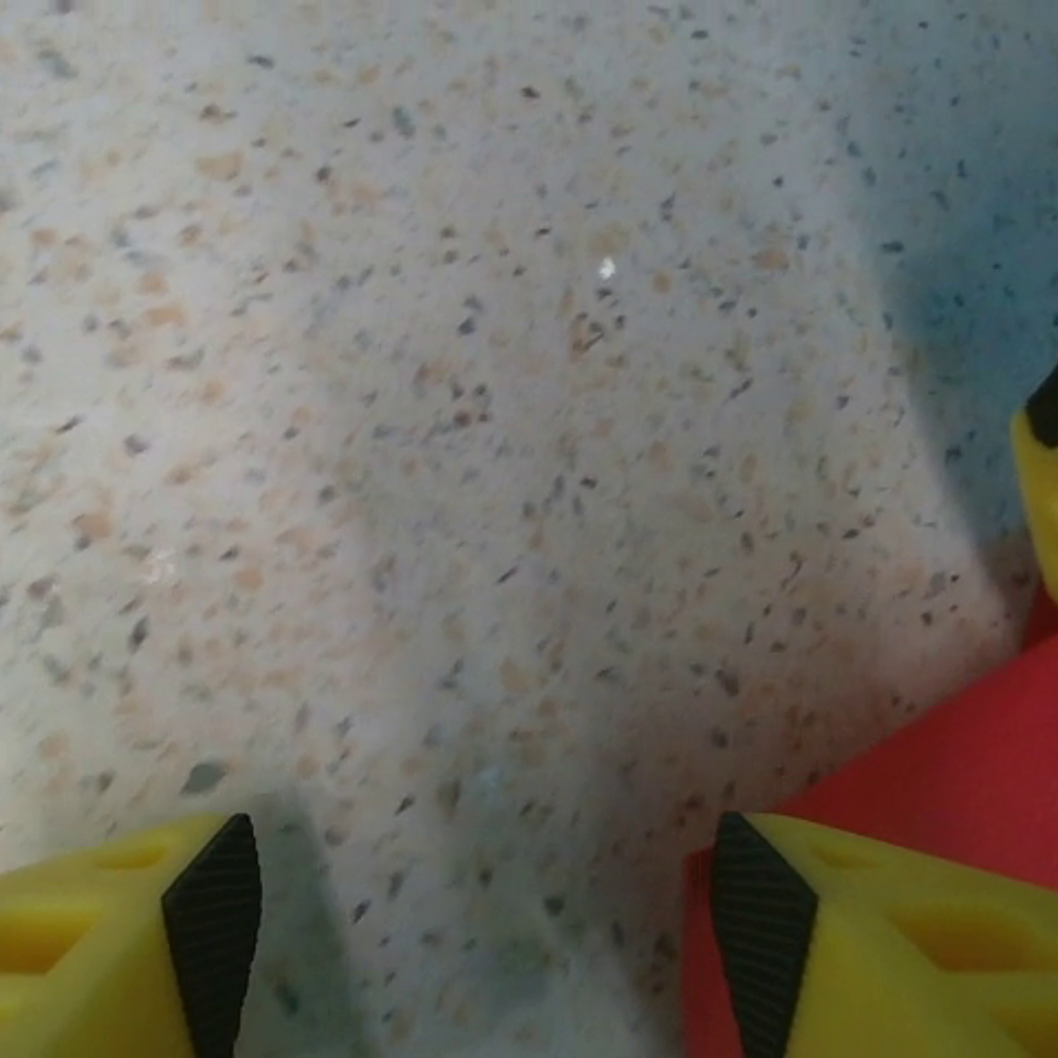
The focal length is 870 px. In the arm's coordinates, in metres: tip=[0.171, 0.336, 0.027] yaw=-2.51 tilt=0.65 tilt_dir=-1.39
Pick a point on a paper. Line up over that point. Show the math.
Paper: pixel (999, 772)
Where the gripper would land: (440, 824)
Gap right in the image ≈ 0.088 m
Gap up in the image ≈ 0.001 m
Image right, in the arm's axes = (cos(yaw), sin(yaw)) = (cos(-2.51), sin(-2.51)) = (-0.807, -0.590)
Image up, in the arm's axes = (-sin(yaw), cos(yaw)) = (0.590, -0.807)
Move = gap right * image right + gap up * image up = 0.088 * (-0.807, -0.590) + 0.001 * (0.590, -0.807) = (-0.070, -0.053) m
Target = tip + move = (0.171, 0.336) + (-0.070, -0.053) = (0.101, 0.283) m
Distance to move = sqrt((-0.070)^2 + (-0.053)^2) = 0.088 m
Lined up before the move (within 0.02 m)? 0.088 >= 0.02, so no
